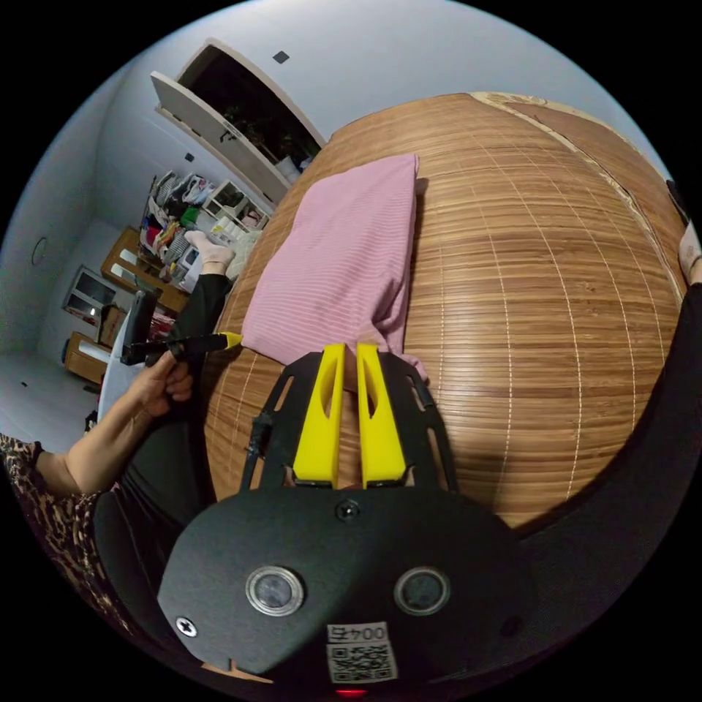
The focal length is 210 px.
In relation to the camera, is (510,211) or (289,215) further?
(289,215)

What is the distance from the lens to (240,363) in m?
0.325

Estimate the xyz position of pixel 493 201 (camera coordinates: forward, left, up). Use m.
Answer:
(0.191, -0.194, 0.212)

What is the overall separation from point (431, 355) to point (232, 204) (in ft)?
9.313

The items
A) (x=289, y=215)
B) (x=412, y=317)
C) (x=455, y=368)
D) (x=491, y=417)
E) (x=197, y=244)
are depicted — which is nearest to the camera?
(x=491, y=417)

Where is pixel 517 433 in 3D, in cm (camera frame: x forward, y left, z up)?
(12.5, -13.2, -6.2)

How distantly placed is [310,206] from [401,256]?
26.5 cm

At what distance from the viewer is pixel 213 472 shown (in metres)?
0.292

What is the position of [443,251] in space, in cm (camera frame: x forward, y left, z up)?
(20.9, -10.7, 12.3)

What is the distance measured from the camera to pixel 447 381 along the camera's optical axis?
0.168m

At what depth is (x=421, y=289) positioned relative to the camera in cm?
20.8

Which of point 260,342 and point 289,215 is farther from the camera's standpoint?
point 289,215

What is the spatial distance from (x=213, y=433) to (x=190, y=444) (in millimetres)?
73

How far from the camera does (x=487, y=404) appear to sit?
145 mm

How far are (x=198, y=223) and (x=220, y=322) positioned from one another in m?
2.489

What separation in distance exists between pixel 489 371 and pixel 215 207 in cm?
287.1

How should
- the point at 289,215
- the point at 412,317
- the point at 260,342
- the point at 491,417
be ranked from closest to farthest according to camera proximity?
the point at 491,417 → the point at 412,317 → the point at 260,342 → the point at 289,215

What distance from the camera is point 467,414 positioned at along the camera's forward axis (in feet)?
0.494

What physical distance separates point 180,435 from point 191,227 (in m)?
2.668

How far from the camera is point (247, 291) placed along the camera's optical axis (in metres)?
0.406

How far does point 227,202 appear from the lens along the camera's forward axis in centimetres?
173.7

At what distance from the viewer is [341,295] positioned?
8.31 inches
